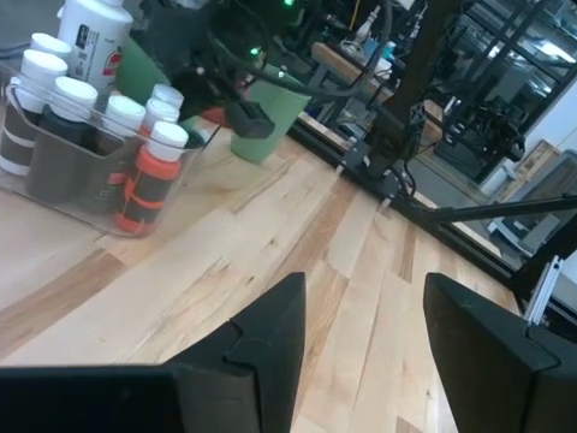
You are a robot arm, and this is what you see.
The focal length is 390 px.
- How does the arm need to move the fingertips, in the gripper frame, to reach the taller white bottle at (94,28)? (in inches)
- 8.2 inches to the left; 3.8 inches up; 9.8 inches forward.
